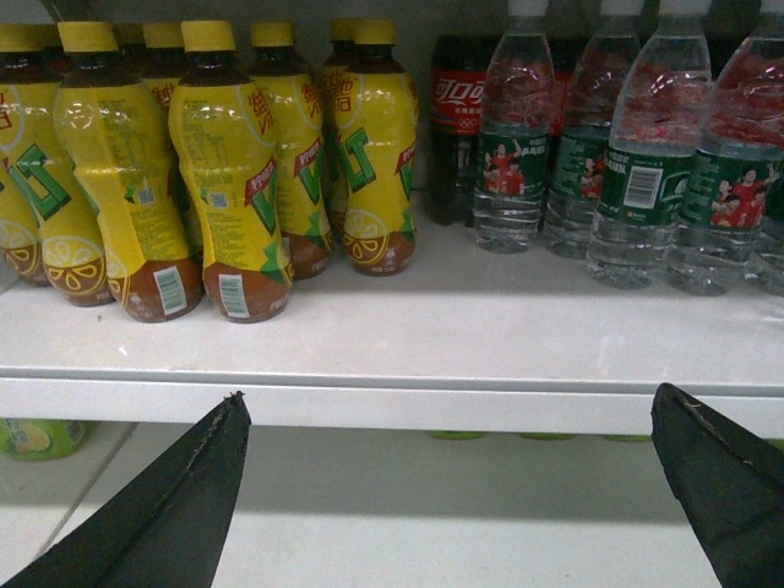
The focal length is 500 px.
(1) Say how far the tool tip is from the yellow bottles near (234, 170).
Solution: That's about 10.8 inches.
